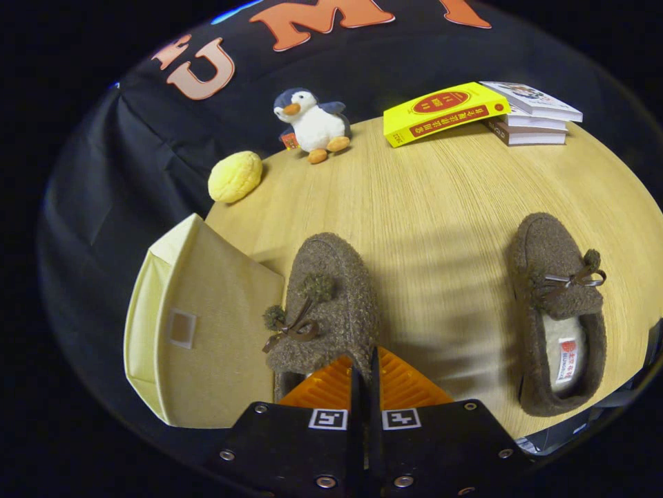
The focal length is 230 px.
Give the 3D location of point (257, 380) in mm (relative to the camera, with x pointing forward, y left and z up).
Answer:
(215, 95, -173)

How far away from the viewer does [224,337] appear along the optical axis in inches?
7.92

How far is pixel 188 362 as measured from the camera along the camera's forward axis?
150mm

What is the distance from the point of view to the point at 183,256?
0.18 metres

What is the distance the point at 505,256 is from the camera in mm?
206

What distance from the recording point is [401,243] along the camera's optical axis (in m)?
0.28

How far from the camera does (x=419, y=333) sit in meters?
0.21

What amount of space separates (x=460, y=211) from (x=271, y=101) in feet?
2.33

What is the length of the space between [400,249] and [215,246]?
0.725ft

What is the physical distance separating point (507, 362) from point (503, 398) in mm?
48

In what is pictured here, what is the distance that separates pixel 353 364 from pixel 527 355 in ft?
0.47

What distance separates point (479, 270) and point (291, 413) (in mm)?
244

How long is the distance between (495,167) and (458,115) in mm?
134

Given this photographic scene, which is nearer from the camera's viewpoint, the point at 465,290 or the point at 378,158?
the point at 465,290

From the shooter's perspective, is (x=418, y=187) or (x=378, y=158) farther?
(x=378, y=158)

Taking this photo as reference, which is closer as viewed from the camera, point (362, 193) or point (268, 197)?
point (362, 193)

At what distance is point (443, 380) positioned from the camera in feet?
0.56

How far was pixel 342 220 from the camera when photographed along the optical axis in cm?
35.4

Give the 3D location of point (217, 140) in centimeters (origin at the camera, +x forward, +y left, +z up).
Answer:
(79.0, 51.5, 53.9)

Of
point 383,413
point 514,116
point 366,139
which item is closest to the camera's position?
point 383,413

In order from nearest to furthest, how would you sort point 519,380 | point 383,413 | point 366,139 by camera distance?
point 383,413 → point 519,380 → point 366,139

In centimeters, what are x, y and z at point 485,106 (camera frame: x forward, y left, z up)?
(24.8, -25.3, 29.8)

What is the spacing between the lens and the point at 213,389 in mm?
158
